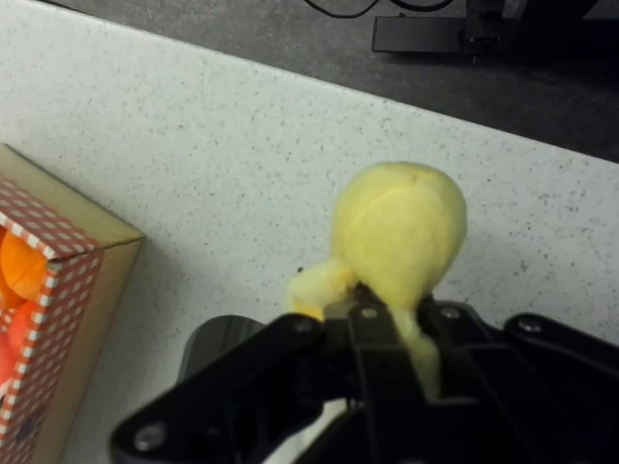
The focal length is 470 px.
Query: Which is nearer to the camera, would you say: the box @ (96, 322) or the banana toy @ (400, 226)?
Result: the banana toy
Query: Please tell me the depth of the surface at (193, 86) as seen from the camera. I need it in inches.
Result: approximately 11.1 inches
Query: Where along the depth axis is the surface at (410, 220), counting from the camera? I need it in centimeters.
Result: approximately 15.1 centimeters
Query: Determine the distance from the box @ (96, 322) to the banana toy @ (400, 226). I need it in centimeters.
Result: approximately 22.7 centimeters
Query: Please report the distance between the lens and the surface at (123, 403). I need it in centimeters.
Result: approximately 33.9 centimeters
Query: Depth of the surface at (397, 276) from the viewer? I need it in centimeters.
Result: approximately 14.7 centimeters
